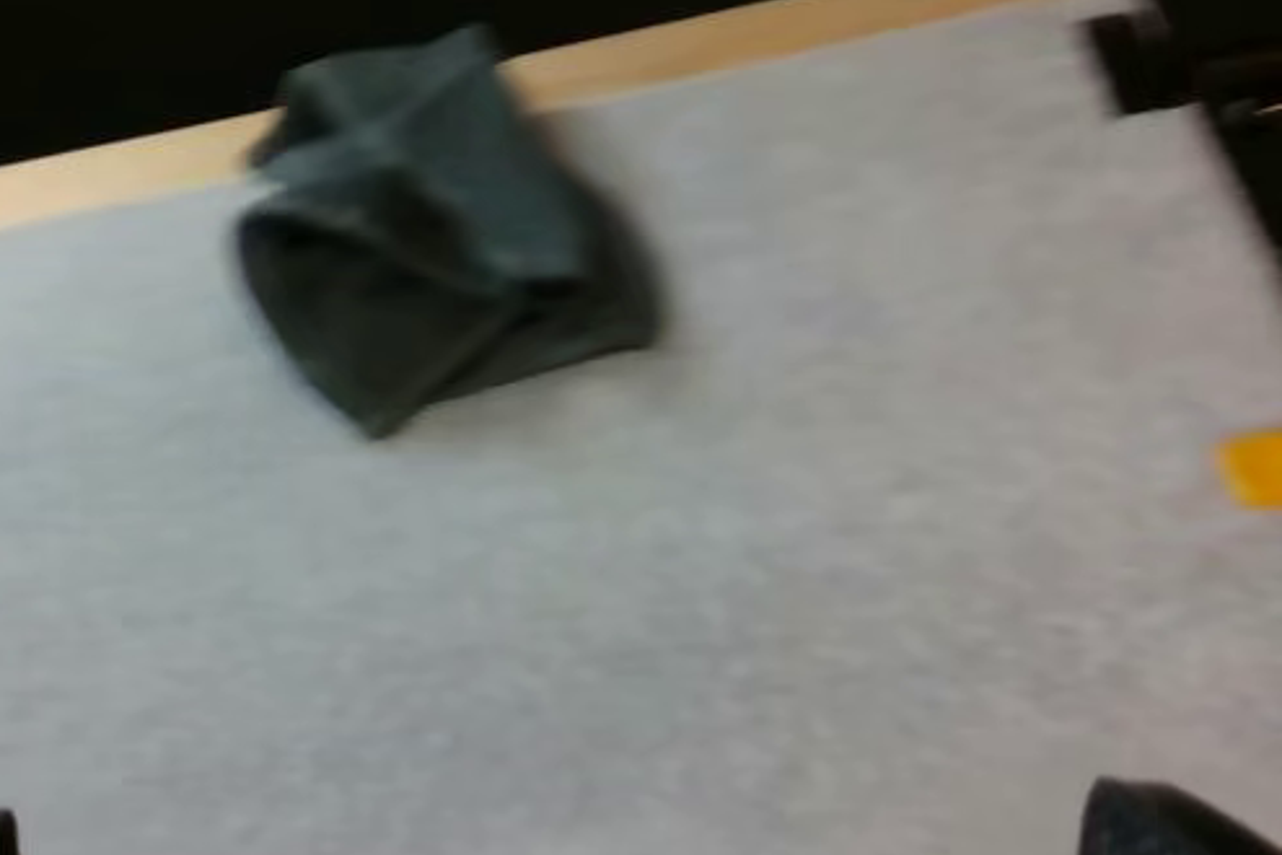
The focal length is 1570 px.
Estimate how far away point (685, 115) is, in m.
0.689
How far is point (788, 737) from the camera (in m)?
0.453
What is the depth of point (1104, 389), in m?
0.512
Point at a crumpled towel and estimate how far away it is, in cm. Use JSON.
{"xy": [431, 231], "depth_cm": 60.7}
